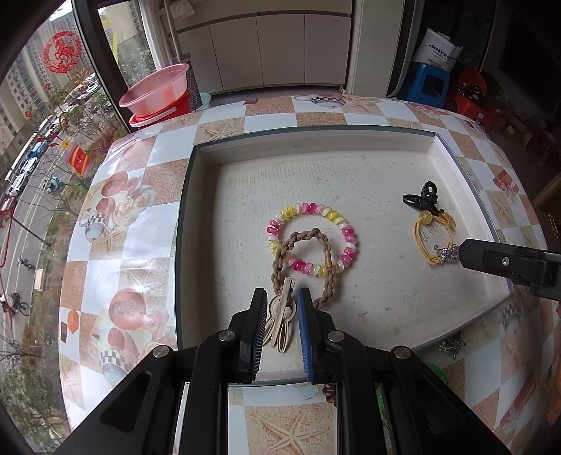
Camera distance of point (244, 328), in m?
0.08
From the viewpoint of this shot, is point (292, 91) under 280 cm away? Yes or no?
Yes.
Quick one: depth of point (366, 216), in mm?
185
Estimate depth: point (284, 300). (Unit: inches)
6
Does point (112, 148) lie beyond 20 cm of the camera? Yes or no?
Yes.
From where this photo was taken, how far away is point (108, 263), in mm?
180
